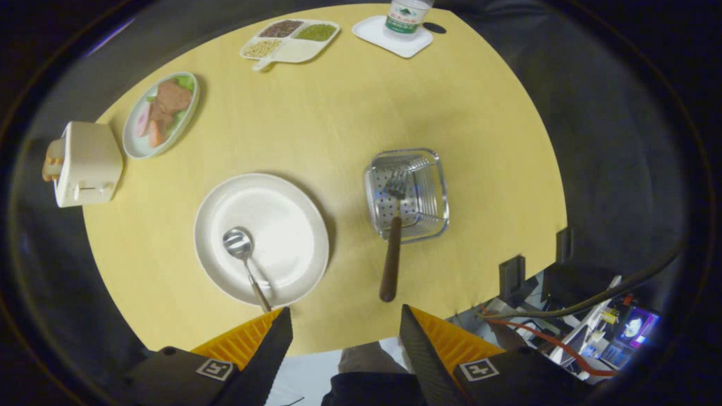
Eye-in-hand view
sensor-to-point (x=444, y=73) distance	0.341 m
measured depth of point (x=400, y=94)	0.330 m
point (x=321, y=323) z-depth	0.306 m
